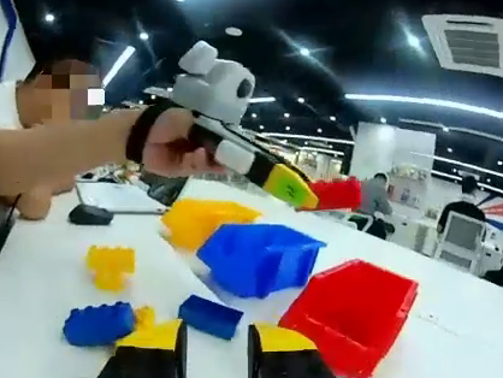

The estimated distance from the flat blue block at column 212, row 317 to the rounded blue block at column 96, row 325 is 11.5 cm.
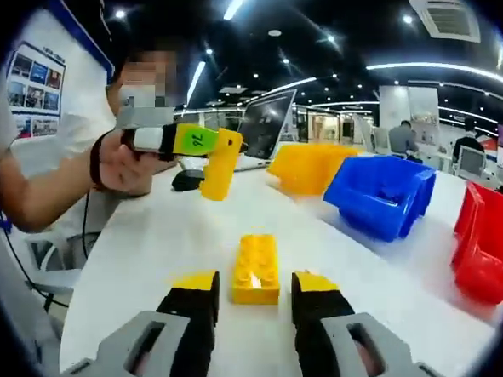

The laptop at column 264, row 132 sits 58.9 cm from the camera.
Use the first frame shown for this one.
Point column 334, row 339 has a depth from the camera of 20.2 cm.
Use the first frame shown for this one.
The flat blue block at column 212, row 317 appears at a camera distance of 23.0 cm.
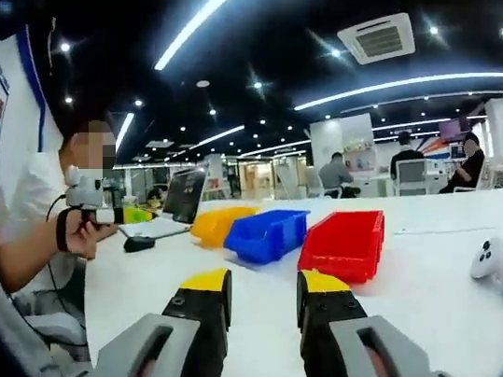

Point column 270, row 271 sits 33.1 cm from the camera.
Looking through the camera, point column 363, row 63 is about 204.6 cm away.
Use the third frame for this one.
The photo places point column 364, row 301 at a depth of 18.6 cm.
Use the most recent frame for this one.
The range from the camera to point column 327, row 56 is 236.4 cm.
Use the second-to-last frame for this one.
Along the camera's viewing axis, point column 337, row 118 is 438.1 cm out.
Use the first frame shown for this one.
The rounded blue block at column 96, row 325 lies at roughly 15.9 cm from the camera.
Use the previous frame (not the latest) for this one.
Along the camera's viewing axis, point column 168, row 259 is 15.8 cm out.
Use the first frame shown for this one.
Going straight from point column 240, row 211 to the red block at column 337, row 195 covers 38.4 cm.
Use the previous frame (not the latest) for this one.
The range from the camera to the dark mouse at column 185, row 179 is 35.6 cm.
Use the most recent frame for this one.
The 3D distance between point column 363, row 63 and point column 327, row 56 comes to 58.3 cm.
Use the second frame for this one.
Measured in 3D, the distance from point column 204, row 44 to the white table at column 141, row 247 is 381.4 cm.
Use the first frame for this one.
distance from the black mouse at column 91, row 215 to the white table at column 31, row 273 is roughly 23.8 cm
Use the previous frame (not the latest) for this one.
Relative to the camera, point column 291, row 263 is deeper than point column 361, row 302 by 5.6 cm.
